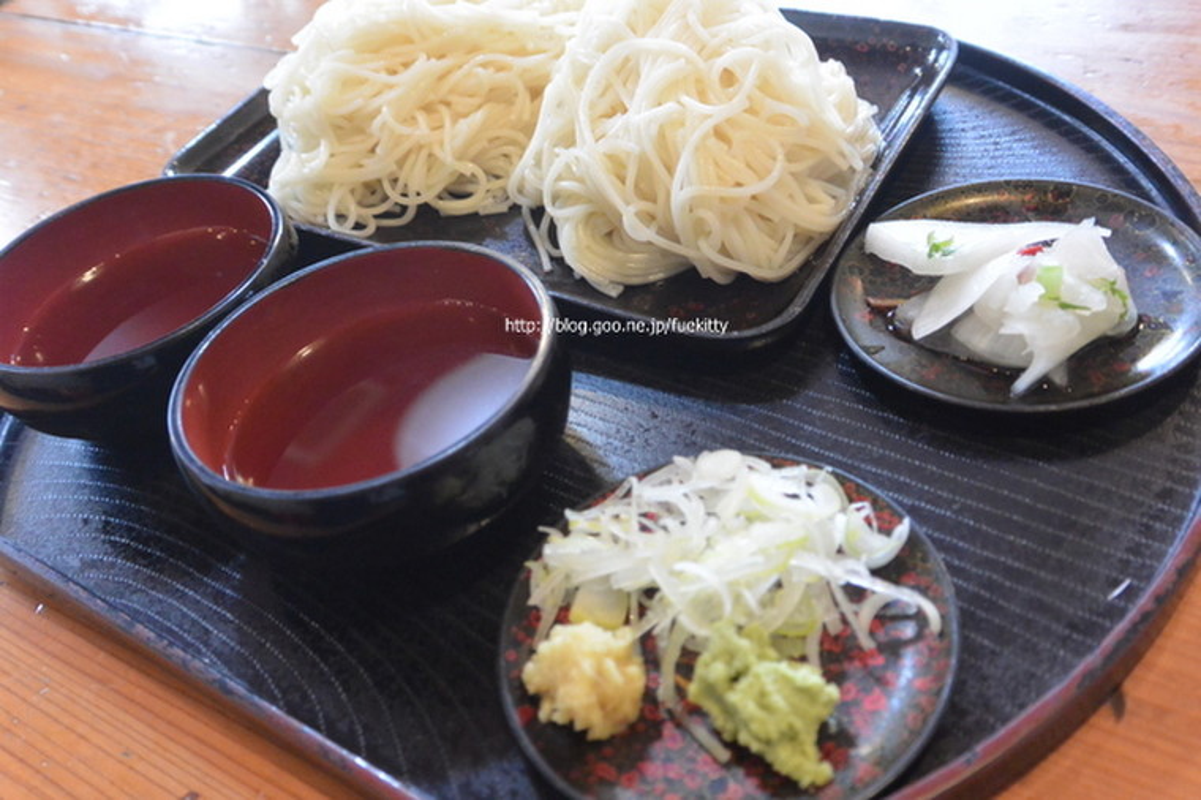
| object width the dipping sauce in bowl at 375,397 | 97 mm |
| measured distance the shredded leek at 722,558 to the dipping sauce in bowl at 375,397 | 100 mm |
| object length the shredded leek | 81 mm |
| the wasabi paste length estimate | 37 mm |
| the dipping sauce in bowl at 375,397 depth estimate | 343 mm |
